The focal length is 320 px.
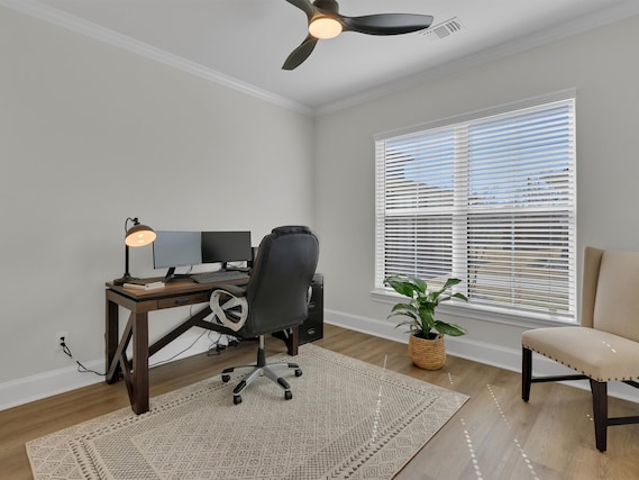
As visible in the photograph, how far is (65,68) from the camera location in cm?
232

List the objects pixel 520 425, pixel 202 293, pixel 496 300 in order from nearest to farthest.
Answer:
pixel 520 425 → pixel 202 293 → pixel 496 300

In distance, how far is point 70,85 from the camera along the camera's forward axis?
234 centimetres

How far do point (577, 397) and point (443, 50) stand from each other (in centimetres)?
283

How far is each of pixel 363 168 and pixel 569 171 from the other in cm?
193

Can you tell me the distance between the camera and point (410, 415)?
200cm

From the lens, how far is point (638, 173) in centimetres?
220

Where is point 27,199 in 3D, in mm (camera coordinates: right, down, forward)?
(-1983, -274, 2174)

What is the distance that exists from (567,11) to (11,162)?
12.8 feet

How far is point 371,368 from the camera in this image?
8.83 ft

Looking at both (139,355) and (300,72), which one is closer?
(139,355)

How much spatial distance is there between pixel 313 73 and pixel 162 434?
125 inches

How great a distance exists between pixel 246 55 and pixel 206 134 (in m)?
0.81

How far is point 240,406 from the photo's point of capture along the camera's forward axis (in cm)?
209

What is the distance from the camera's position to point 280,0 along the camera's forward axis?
6.98 feet

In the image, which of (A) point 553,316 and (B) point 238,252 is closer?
(A) point 553,316

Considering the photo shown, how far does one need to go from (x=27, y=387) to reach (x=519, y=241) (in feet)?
12.4

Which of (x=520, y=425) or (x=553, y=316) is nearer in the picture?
(x=520, y=425)

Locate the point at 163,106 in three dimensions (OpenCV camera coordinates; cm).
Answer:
(-137, -117, 282)

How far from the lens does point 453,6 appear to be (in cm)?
223

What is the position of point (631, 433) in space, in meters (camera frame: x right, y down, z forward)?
(1.74, 1.08, 1.83)

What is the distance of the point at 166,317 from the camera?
2.83m

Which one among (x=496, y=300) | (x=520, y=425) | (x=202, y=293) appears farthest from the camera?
(x=496, y=300)
